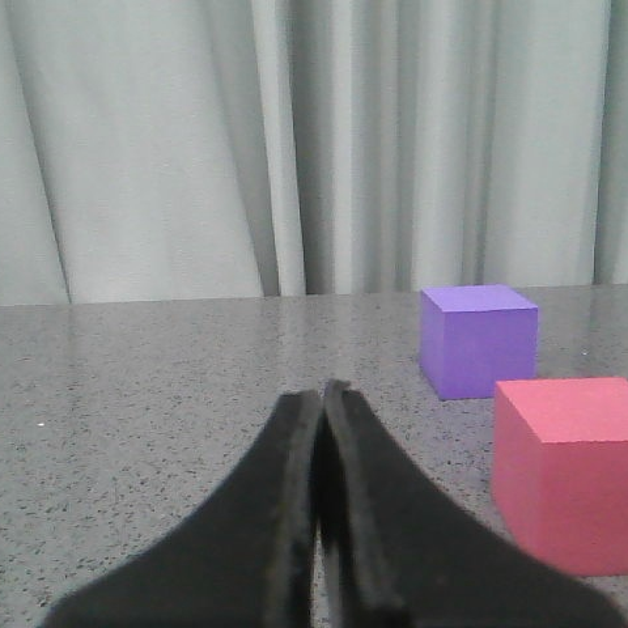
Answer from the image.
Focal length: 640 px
From this photo, how wide is the purple cube seen at x=479, y=330 (cm)? No need to be exact. Answer: Approximately 8 cm.
Which one is more in the foreground, the red cube seen at x=595, y=465 or the purple cube seen at x=479, y=330? Answer: The red cube.
